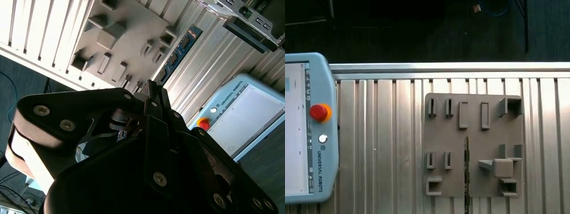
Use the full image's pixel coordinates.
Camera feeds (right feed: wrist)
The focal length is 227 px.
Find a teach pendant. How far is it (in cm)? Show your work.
Location: (299, 125)
Edge pixels: (304, 53), (304, 202)
Size in pixels = 202 − 53 = 149 px
Actual size ≈ 29.1 cm
Depth = focal length × actual size / size in pixels = 227 × 29.1 / 149 = 44.3 cm
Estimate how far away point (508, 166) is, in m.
0.338
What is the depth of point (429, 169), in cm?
47.1
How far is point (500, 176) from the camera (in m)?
0.336
